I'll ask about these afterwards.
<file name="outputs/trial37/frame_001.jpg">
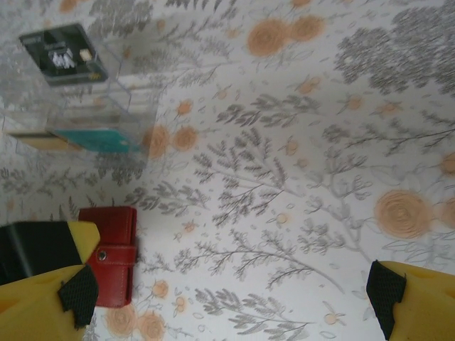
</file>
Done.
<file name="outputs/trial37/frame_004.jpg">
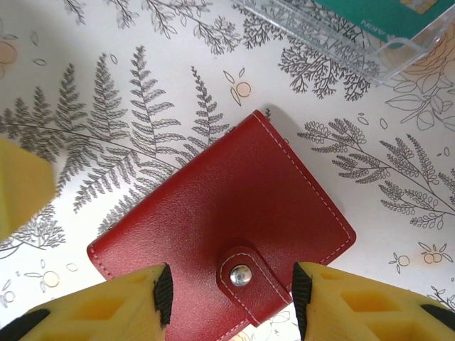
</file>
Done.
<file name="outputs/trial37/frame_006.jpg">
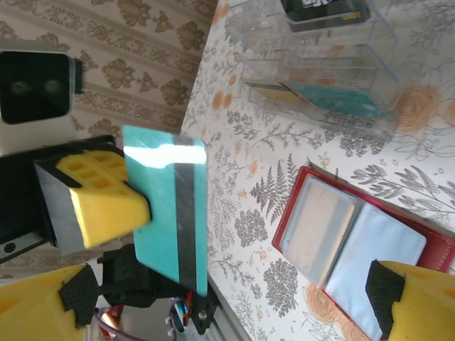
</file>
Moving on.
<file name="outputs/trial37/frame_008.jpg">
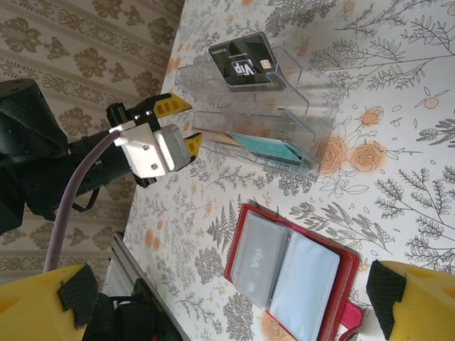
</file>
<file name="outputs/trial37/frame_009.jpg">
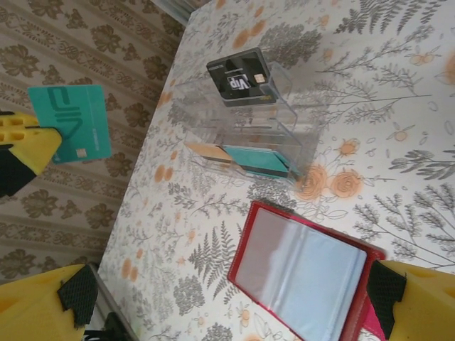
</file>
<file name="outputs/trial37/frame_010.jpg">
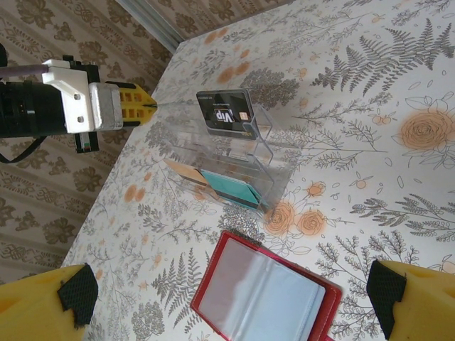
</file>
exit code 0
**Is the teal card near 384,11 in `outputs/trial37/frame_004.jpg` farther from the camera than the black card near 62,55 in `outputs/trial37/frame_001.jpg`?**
no

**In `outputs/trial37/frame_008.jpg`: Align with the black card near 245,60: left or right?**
right

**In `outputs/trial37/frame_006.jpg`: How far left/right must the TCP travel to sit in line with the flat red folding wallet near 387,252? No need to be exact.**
right by 125 mm

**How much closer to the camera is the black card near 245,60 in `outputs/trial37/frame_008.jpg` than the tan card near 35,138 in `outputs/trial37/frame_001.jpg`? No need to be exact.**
87 mm

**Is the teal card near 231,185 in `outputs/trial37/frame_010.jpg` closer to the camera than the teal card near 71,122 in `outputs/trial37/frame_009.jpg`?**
no

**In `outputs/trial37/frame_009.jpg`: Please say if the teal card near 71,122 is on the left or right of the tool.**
left

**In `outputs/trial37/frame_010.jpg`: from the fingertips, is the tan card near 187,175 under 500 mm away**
yes

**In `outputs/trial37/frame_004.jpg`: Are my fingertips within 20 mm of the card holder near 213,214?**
no

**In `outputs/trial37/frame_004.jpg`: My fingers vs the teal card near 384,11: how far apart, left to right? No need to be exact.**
right by 66 mm

